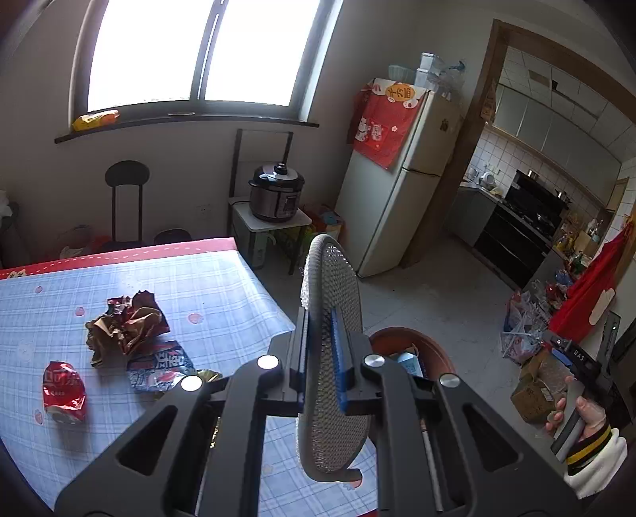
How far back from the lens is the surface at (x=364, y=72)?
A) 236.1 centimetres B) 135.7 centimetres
B

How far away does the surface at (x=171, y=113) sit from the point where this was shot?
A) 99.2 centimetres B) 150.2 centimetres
A

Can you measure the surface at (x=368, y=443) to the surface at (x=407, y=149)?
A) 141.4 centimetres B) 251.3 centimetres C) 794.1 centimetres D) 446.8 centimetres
A

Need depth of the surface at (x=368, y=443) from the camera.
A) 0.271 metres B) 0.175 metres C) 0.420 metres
A

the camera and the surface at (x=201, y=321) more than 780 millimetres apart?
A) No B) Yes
A

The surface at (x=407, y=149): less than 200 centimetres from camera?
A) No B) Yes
B

